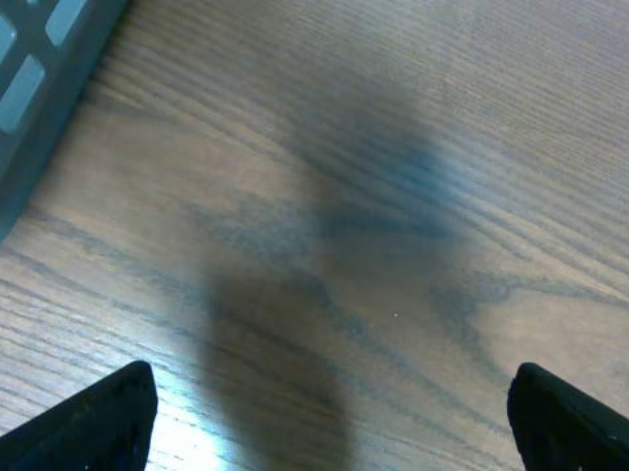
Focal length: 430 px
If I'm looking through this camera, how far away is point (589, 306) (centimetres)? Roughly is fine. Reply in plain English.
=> Point (589, 306) sits about 21cm away.
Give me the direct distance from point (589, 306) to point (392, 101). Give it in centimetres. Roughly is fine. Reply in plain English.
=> roughly 14cm
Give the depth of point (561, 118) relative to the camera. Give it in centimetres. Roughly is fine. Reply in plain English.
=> 23cm.
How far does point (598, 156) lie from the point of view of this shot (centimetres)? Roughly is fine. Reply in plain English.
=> 23cm, roughly.
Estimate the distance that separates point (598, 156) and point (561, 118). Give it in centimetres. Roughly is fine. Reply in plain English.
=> Straight line: 3cm.
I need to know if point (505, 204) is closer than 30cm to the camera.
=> yep
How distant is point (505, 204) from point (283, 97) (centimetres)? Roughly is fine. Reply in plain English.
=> 12cm or so.
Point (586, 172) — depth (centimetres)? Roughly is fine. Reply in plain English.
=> It's roughly 22cm from the lens.
